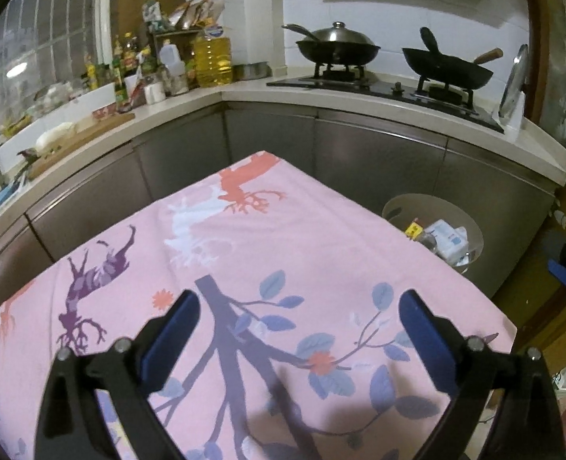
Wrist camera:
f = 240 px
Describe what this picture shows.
A robot gripper is held over a pink surface with a pattern of branches and leaves, in a kitchen with metal cabinets, a stove with two dark pans, a cluttered counter and a bin holding some trash.

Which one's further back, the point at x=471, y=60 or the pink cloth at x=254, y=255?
the point at x=471, y=60

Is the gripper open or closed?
The gripper is open.

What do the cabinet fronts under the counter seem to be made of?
Metal, likely stainless steel

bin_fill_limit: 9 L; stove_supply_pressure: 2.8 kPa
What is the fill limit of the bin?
The bin's fill limit is 9 L.

